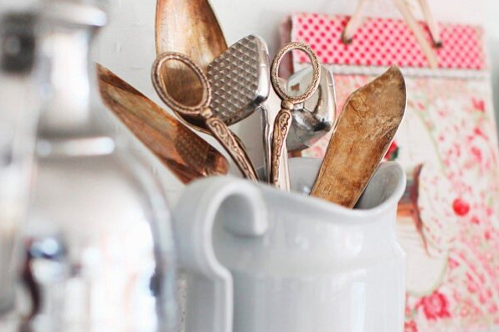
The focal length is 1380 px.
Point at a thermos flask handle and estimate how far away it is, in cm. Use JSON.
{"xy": [11, 160], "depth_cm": 46.8}
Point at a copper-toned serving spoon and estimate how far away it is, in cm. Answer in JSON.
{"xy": [185, 33], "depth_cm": 64.7}
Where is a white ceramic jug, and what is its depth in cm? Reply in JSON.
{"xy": [290, 319], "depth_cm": 56.4}
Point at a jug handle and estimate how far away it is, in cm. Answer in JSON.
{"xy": [214, 277], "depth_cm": 53.7}
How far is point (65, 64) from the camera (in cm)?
48.6
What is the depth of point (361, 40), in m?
0.737
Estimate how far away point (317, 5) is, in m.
0.735
